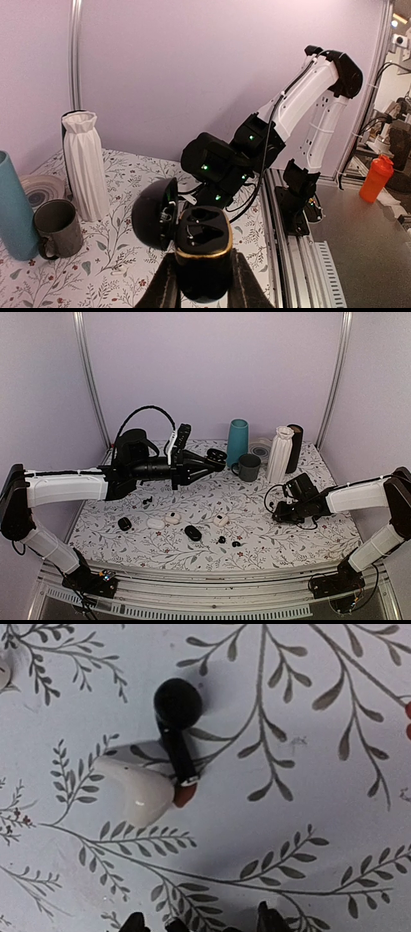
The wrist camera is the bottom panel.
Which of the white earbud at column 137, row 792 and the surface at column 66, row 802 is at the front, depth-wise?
the white earbud at column 137, row 792

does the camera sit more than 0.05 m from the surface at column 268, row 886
yes

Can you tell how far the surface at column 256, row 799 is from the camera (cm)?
around 10.0 cm

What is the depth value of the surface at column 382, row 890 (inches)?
around 3.5 in

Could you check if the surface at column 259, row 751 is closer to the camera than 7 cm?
no

